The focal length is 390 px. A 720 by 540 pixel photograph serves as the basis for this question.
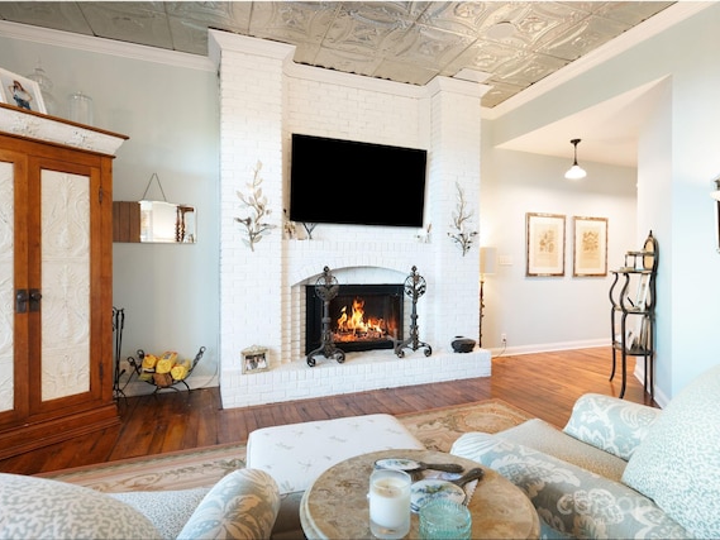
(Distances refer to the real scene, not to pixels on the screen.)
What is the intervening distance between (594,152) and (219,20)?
4.50m

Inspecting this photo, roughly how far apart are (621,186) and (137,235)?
6073mm

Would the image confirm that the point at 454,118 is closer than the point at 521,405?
No

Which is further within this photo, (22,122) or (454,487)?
(22,122)

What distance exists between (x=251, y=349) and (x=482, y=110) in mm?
3872

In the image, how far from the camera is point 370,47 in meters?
3.50

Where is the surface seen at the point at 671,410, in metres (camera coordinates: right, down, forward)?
(0.81, 0.37, 0.99)

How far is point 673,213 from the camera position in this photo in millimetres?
2909

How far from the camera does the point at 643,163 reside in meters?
3.58

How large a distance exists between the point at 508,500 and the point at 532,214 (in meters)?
4.65

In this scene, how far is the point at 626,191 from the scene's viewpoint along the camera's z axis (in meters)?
5.52

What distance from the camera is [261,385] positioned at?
3.32 m

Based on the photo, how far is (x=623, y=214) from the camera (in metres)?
5.52

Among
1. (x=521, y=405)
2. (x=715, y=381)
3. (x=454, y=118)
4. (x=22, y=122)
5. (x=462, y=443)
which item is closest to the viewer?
(x=715, y=381)

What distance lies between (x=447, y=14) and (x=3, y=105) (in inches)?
117

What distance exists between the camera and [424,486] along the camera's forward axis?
3.46 ft

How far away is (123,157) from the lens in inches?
138

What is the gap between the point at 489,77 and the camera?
404 centimetres

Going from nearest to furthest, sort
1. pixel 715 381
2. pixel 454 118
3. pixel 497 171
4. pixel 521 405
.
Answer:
pixel 715 381 → pixel 521 405 → pixel 454 118 → pixel 497 171

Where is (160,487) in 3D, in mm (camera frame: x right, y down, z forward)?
(-1038, 1133, 2098)

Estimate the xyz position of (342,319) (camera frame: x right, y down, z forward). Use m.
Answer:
(-0.18, 0.51, 4.10)

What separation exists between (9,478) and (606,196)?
6.40 meters

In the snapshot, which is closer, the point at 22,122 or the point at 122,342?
the point at 22,122
